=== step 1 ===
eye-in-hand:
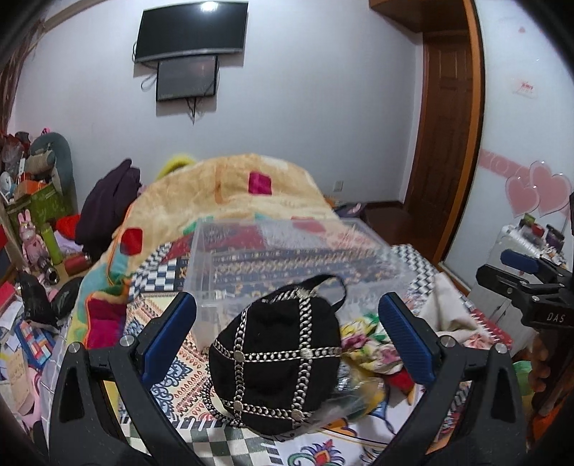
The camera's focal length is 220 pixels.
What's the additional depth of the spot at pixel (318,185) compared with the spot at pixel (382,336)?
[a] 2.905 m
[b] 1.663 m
[b]
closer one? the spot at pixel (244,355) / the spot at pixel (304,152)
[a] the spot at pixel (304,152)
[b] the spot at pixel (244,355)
[b]
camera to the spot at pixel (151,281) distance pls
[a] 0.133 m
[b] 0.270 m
[b]
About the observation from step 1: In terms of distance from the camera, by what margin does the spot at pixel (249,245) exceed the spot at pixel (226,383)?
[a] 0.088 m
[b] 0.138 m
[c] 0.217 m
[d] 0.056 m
[c]
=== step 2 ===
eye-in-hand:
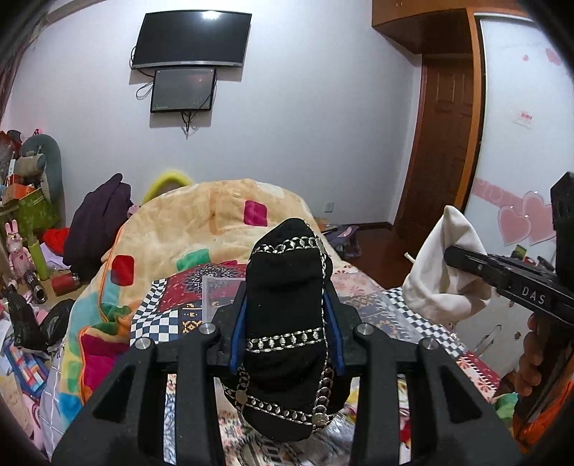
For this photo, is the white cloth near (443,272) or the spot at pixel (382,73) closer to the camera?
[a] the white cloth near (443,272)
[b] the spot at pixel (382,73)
[a]
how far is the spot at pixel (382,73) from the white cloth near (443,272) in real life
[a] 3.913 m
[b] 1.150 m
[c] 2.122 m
[c]
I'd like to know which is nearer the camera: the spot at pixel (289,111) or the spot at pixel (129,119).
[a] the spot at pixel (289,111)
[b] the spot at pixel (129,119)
[b]
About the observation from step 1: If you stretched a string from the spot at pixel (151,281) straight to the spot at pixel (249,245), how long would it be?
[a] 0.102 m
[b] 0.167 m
[b]
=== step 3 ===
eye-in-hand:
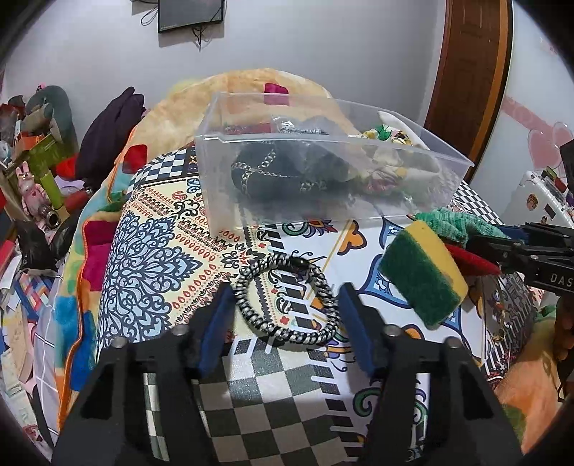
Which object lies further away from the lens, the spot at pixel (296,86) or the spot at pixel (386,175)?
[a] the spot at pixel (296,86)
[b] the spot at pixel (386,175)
[a]
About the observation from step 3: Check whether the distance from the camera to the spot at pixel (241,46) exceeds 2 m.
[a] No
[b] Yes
[a]
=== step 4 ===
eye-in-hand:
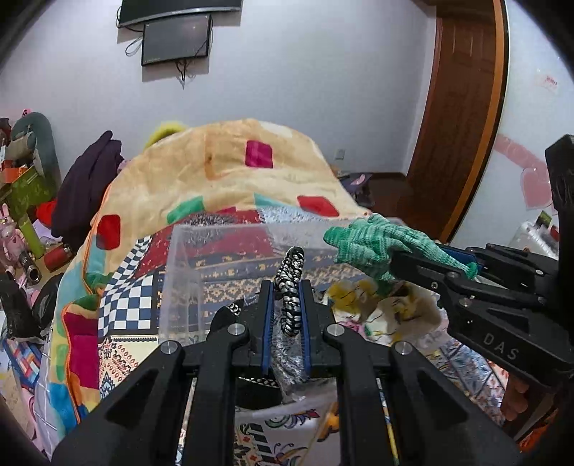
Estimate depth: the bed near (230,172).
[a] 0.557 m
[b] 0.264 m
[a]
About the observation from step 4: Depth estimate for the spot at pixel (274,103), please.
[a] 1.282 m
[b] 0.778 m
[a]
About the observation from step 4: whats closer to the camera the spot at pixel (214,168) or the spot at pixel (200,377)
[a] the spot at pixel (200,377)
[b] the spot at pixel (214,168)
[a]
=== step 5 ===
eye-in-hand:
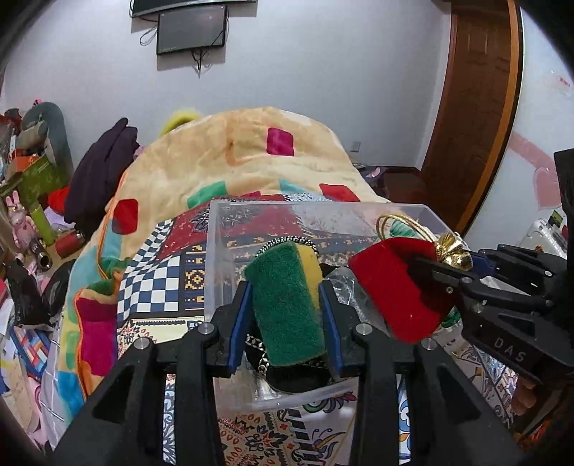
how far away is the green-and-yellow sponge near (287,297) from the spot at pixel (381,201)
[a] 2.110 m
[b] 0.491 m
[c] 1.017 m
[b]
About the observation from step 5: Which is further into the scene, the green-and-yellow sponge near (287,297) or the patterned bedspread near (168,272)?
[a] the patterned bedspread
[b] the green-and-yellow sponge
[a]
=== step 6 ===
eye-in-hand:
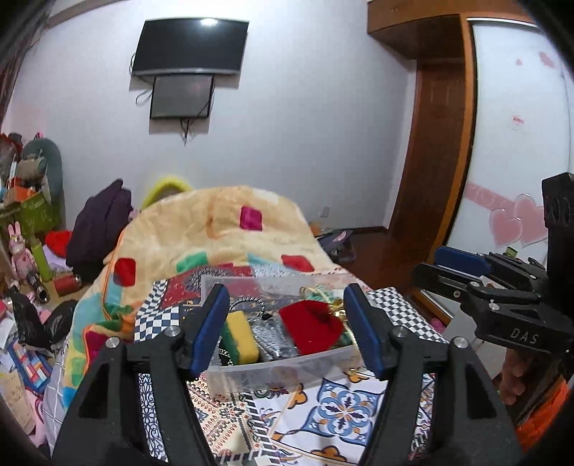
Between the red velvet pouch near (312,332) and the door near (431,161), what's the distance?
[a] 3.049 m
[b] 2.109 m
[b]
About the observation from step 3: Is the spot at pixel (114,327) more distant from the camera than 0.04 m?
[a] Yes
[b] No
[a]
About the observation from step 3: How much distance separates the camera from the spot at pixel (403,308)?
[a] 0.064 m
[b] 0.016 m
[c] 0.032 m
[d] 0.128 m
[d]
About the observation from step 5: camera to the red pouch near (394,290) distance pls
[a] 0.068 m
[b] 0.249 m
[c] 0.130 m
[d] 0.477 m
[c]
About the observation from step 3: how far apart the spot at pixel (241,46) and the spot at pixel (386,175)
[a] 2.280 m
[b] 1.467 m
[b]
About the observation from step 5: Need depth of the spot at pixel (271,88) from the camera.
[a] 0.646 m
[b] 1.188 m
[b]
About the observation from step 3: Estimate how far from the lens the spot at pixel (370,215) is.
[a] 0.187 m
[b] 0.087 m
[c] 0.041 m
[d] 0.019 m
[a]
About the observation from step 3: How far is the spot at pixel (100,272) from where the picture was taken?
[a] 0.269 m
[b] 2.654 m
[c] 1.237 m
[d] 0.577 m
[a]
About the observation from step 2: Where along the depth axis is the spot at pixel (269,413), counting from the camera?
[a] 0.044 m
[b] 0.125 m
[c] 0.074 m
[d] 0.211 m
[c]
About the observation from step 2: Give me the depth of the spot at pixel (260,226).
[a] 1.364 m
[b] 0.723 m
[b]
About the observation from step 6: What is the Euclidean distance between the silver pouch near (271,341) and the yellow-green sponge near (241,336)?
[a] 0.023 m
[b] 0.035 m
[b]
